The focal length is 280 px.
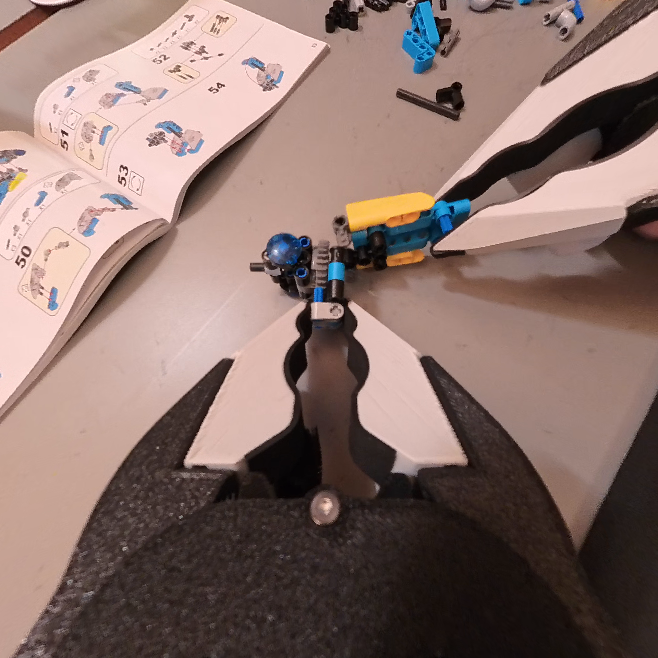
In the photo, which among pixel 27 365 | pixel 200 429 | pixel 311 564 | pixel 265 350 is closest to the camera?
pixel 311 564

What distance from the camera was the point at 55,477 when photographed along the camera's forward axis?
0.139 meters

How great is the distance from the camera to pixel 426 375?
0.087 m

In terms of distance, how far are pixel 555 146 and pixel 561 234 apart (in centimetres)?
4.3

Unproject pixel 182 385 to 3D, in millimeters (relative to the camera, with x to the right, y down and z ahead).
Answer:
(-80, 31, 150)

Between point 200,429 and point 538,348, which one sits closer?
point 200,429

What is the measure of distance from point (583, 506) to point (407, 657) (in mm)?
150

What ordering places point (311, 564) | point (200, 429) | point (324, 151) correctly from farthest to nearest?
point (324, 151)
point (200, 429)
point (311, 564)

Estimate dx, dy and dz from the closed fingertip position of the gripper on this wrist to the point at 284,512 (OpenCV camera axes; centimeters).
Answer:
(-0.8, 4.8, -10.2)

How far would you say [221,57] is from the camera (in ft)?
0.682

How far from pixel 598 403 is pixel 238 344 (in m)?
0.192

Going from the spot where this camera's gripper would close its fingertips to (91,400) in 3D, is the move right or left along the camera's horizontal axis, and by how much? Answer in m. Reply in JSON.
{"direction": "left", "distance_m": 0.128}

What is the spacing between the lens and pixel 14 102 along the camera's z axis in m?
0.204

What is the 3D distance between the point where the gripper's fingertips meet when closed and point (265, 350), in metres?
0.063

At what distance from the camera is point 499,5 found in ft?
0.713

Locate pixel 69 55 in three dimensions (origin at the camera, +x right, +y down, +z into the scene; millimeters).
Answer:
(-202, -214, 215)

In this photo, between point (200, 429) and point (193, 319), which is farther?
point (193, 319)

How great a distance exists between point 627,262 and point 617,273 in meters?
0.010

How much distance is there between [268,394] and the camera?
0.262ft

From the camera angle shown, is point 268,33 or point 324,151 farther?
point 268,33

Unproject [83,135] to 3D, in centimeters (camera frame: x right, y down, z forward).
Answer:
(-15.9, -12.5, 17.8)

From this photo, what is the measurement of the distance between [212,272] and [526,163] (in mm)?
169

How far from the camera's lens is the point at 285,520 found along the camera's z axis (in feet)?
0.162

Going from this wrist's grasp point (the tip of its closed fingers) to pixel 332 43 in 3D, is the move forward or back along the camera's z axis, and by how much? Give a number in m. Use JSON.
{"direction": "forward", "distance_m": 0.060}

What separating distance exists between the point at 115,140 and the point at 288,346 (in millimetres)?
190

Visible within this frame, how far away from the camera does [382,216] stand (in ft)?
0.404

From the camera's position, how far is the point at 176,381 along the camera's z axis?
5.92 inches
